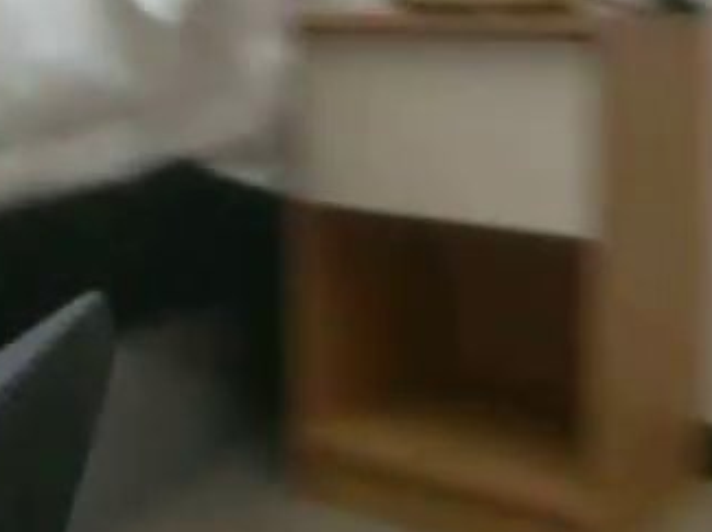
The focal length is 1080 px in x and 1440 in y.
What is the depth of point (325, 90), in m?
1.209
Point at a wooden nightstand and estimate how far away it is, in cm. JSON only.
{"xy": [500, 171], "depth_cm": 109.8}
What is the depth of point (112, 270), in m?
1.144
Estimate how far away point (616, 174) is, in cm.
107.9
